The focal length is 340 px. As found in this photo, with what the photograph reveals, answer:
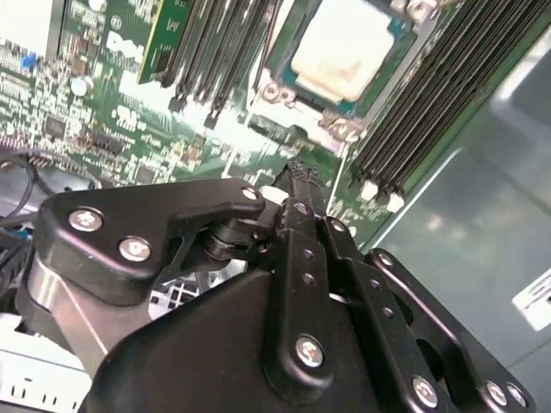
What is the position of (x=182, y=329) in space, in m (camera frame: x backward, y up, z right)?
(-0.062, -0.022, -0.017)

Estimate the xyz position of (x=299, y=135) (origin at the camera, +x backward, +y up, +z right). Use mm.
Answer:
(-209, 42, 15)

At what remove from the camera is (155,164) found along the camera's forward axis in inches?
8.62

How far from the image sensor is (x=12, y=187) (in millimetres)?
234

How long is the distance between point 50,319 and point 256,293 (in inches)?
1.79

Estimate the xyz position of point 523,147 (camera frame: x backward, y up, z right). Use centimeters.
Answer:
(-16.5, 2.8, 12.2)

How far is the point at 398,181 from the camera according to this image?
221mm

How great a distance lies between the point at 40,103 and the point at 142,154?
6.2 cm

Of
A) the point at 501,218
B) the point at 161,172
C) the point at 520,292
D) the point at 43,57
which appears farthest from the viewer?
the point at 161,172

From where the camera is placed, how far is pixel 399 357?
2.80 inches

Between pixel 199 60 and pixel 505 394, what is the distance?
0.609 feet

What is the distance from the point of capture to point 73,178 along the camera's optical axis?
23.4 cm

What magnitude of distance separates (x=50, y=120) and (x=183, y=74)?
89 millimetres

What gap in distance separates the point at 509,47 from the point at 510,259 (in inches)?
4.53

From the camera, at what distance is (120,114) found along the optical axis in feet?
0.659

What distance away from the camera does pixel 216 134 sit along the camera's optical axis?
20.8 cm

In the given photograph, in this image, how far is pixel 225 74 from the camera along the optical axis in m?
0.186

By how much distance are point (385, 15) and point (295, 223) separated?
0.125m

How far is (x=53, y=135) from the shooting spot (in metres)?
0.207

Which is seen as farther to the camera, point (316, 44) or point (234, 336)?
point (316, 44)

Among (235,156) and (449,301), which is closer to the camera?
(449,301)

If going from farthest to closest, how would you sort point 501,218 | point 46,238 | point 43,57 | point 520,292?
point 43,57 > point 501,218 > point 520,292 > point 46,238

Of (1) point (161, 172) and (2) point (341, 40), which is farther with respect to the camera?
(1) point (161, 172)
